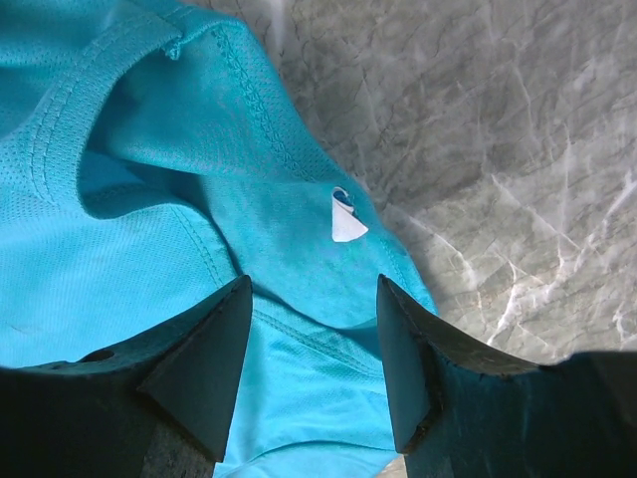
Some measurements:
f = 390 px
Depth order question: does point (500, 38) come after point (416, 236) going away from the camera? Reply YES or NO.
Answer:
NO
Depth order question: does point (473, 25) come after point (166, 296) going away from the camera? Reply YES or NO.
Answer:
NO
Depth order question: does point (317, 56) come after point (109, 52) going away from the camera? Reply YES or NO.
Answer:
YES
